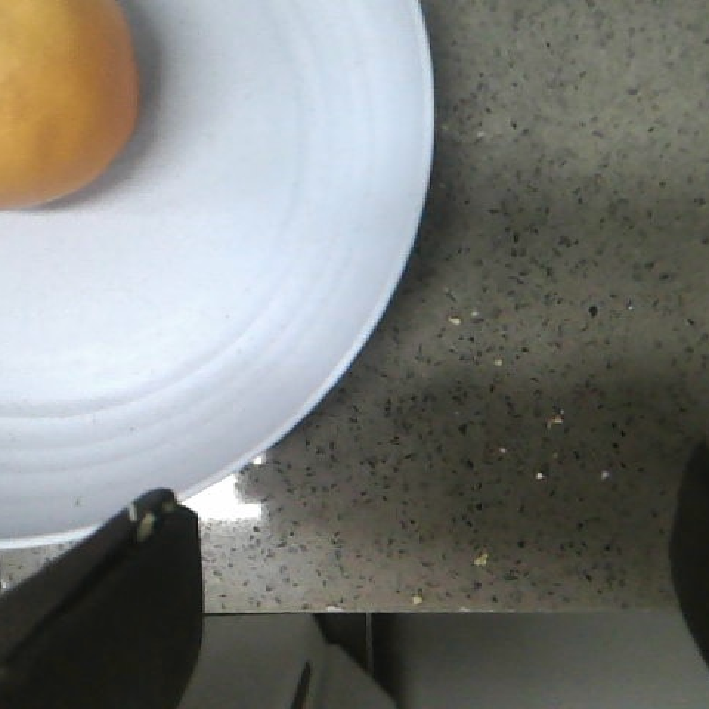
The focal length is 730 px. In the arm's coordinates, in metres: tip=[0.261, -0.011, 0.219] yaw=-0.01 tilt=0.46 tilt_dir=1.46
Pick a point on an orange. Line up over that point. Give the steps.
Orange: at (43, 70)
Going straight down, the gripper lands at: (418, 476)
Error right in the image: about -0.085 m
Error up in the image: about 0.099 m
Image right, in the arm's axes = (cos(yaw), sin(yaw)) = (cos(-0.01), sin(-0.01)) = (1.000, -0.010)
Image up, in the arm's axes = (-sin(yaw), cos(yaw)) = (0.010, 1.000)
Move = error right * image right + error up * image up = -0.085 * (1.000, -0.010) + 0.099 * (0.010, 1.000) = (-0.084, 0.100) m
Target = tip + move = (0.261, -0.011) + (-0.084, 0.100) = (0.177, 0.089) m
Distance to move = sqrt((-0.084)^2 + 0.100^2) = 0.131 m
Lined up to begin with (within 0.02 m)? 0.131 >= 0.02, so no
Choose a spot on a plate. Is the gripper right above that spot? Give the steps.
Plate: at (154, 321)
Going straight down, the gripper lands at: (418, 476)
Error right in the image: about -0.077 m
Error up in the image: about 0.048 m
Image right, in the arm's axes = (cos(yaw), sin(yaw)) = (cos(-0.01), sin(-0.01)) = (1.000, -0.010)
Image up, in the arm's axes = (-sin(yaw), cos(yaw)) = (0.010, 1.000)
Move = error right * image right + error up * image up = -0.077 * (1.000, -0.010) + 0.048 * (0.010, 1.000) = (-0.077, 0.049) m
Target = tip + move = (0.261, -0.011) + (-0.077, 0.049) = (0.184, 0.038) m
Distance to move = sqrt((-0.077)^2 + 0.049^2) = 0.091 m
Lined up (within 0.02 m)? 0.091 >= 0.02, so no
